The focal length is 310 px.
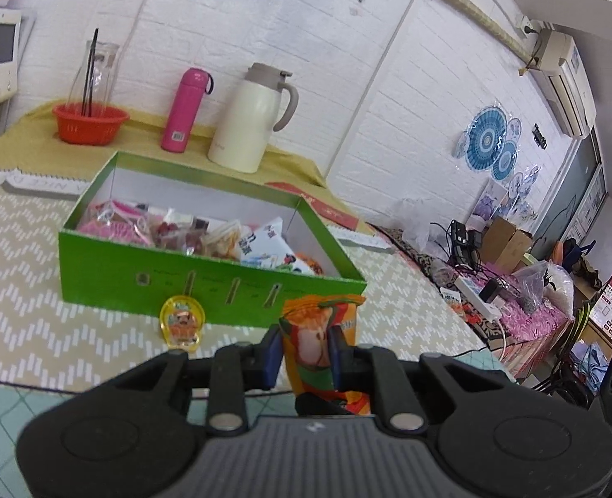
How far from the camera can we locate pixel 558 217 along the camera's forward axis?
1.939 meters

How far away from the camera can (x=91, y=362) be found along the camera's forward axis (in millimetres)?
171

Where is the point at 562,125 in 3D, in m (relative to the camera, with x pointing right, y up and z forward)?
(1.561, 0.776, 1.281)

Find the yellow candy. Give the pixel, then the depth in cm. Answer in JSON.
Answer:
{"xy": [182, 327], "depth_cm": 22.6}

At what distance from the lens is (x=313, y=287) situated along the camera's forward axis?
0.277 metres

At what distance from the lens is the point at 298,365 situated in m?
0.135

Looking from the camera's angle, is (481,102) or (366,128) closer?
(366,128)

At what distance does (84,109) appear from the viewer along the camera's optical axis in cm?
46.6

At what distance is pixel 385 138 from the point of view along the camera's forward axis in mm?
953

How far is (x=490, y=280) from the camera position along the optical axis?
0.818 metres

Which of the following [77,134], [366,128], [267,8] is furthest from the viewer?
[366,128]

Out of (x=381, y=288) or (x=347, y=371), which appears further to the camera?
(x=381, y=288)

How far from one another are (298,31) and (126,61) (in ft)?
1.446

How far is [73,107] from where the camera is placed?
17.71 inches

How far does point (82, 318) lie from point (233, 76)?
680 mm

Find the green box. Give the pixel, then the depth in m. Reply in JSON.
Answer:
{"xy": [209, 290], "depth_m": 0.241}

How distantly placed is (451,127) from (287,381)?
1138mm

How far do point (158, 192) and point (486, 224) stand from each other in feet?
5.294

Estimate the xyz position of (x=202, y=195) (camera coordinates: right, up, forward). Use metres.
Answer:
(-0.143, 0.074, 0.405)
